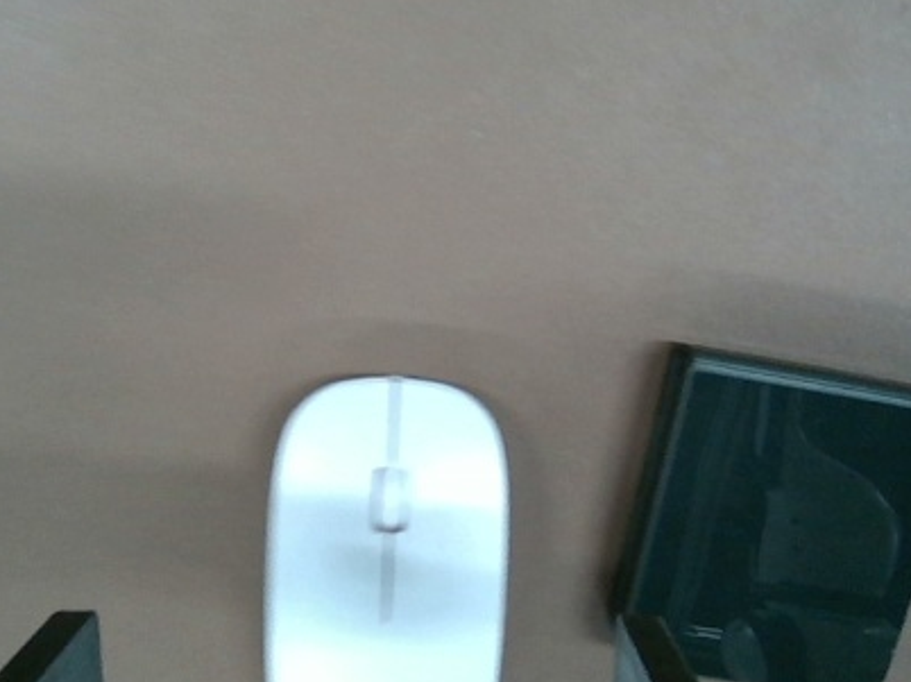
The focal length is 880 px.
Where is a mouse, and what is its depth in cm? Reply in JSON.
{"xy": [390, 472], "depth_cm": 20.5}
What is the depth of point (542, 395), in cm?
22.0
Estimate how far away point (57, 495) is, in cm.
22.5
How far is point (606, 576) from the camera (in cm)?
22.9
